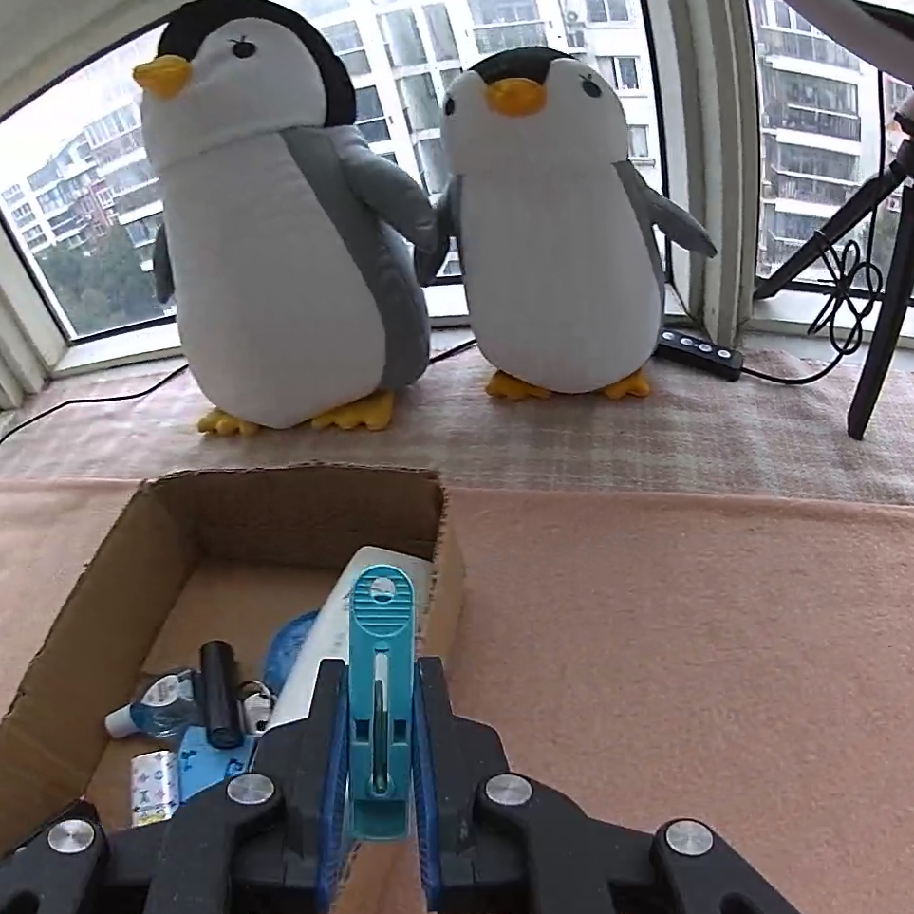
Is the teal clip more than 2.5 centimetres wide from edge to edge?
no
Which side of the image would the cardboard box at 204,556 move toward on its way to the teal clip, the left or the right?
right
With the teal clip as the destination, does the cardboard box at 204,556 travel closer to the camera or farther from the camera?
closer
